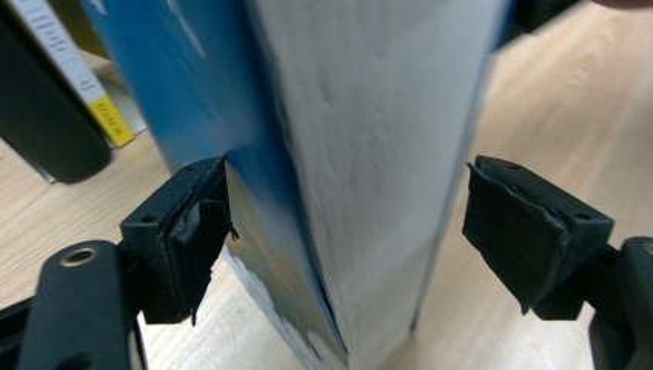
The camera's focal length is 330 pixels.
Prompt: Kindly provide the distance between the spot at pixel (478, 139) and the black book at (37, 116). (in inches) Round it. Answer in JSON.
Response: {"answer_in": 11}

